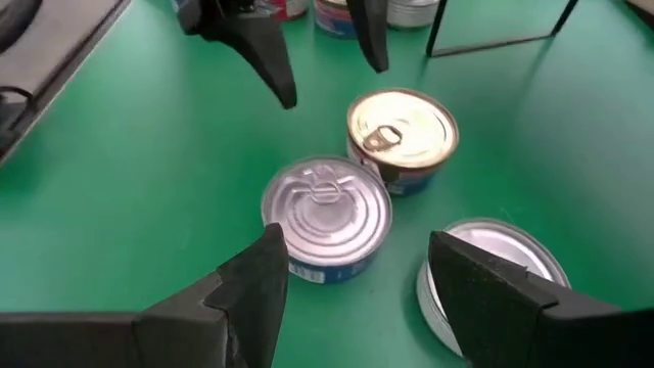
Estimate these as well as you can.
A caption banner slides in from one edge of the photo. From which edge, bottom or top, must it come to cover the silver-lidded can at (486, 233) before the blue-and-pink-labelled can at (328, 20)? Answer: bottom
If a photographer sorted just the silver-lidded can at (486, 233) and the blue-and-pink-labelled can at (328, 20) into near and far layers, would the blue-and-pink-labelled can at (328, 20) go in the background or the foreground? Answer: the background
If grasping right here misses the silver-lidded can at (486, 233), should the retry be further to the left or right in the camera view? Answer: right
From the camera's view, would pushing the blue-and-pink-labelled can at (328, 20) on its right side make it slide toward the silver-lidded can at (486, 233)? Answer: no
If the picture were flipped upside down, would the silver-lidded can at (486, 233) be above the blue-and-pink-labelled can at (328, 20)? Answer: yes
